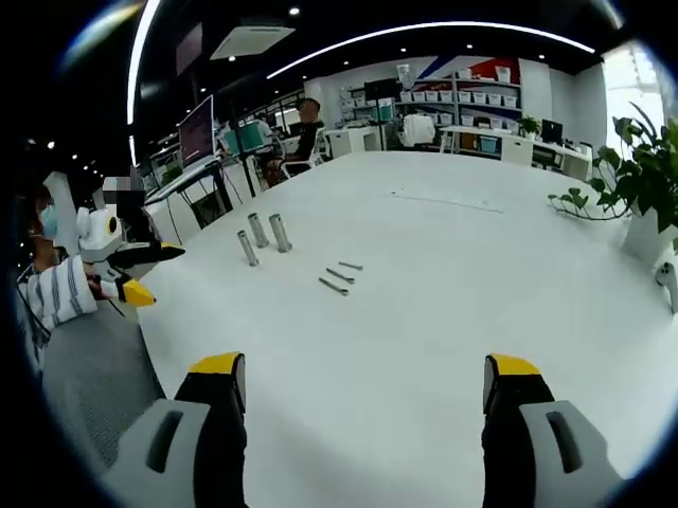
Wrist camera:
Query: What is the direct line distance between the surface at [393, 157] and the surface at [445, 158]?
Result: 22.6 cm.
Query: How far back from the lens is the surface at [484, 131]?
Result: 220.8 cm.
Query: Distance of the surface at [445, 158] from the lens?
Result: 80.7 cm.
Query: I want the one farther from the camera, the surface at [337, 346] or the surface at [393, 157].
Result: The surface at [393, 157].
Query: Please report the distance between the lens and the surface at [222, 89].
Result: 128.4 cm.
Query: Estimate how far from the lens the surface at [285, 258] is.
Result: 35.6 cm.
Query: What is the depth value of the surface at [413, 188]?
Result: 53.0 cm.
